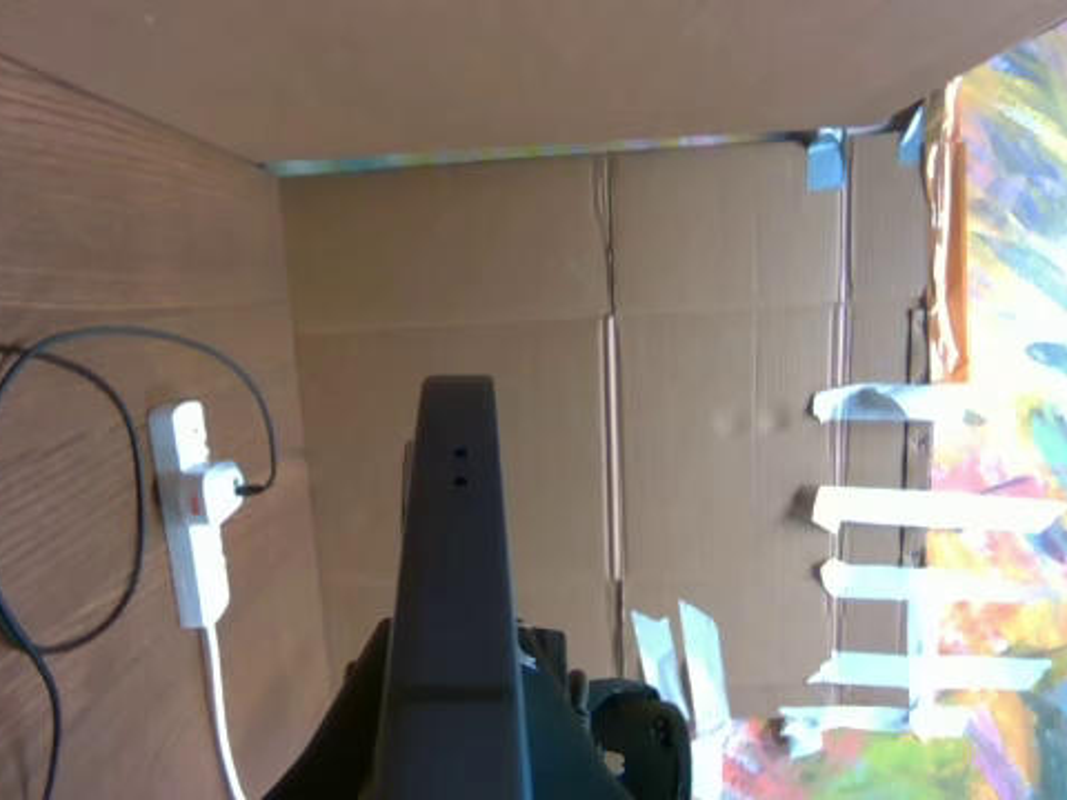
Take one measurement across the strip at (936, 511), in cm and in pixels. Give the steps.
Real span ≈ 33.4 cm
Opposite edges: (812, 511), (1063, 511)
Apparent span = 1063 - 812 = 251 px
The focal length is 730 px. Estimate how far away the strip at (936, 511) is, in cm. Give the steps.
Depth = focal length · real span / apparent span = 730 · 33.4 / 251 = 97.1 cm
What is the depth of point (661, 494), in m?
1.009
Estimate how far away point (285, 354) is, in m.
0.977
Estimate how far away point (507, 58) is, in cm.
56.1
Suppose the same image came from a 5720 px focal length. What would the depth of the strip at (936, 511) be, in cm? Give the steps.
Depth = focal length · real span / apparent span = 5720 · 33.4 / 251 = 761.1 cm
